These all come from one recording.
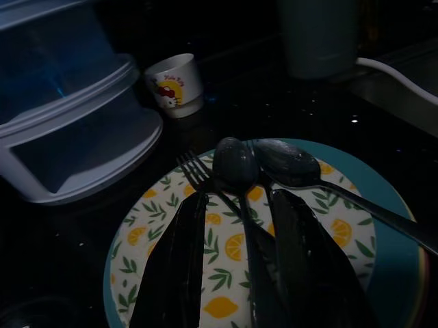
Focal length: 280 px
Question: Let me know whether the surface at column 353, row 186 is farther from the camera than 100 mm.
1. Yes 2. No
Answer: 1

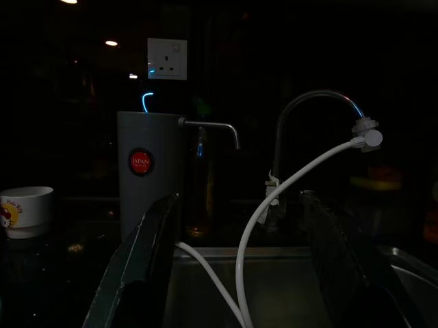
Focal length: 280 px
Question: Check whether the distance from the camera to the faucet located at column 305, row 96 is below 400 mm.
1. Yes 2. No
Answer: 2

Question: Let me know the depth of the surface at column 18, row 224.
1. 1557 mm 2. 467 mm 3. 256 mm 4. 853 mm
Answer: 2

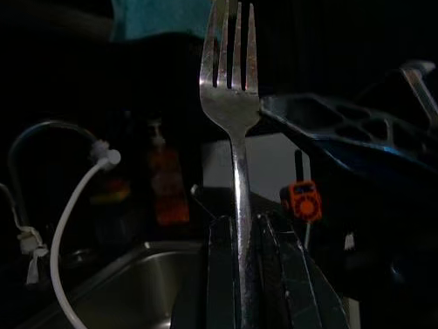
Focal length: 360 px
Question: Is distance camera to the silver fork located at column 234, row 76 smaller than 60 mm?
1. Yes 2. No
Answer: 2

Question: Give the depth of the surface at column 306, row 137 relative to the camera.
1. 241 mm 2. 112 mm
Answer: 2

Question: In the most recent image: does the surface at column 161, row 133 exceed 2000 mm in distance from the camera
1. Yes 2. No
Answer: 2

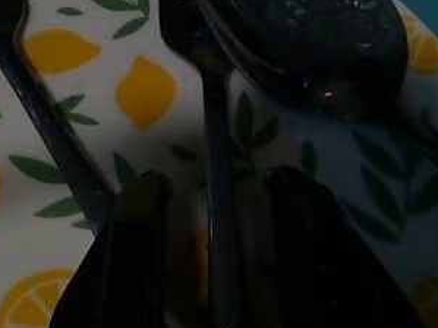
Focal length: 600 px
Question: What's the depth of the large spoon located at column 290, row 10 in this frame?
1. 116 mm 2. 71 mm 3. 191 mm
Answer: 1

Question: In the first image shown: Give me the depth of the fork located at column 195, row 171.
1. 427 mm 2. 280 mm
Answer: 2

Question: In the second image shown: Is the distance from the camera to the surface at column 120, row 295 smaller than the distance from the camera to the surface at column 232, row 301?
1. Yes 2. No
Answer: 1

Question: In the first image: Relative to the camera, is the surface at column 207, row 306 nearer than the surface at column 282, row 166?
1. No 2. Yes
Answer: 2

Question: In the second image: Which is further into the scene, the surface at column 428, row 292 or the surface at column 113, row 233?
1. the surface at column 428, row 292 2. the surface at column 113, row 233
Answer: 2

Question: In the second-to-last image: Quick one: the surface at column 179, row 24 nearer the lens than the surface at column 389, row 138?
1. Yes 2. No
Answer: 2

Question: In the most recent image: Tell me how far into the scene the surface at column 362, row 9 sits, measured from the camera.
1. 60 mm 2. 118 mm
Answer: 2

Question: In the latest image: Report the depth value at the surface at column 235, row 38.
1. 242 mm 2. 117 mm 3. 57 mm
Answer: 2

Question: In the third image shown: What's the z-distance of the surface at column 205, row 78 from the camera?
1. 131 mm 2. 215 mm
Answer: 1

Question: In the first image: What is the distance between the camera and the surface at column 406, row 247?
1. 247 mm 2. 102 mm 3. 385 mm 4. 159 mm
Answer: 4

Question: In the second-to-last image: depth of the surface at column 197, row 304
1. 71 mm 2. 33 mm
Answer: 1

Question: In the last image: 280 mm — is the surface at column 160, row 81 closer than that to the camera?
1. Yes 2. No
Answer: 1

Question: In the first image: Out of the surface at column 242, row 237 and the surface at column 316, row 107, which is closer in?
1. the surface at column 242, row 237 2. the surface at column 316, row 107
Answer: 1

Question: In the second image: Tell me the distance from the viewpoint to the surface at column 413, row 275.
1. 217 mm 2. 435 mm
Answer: 2

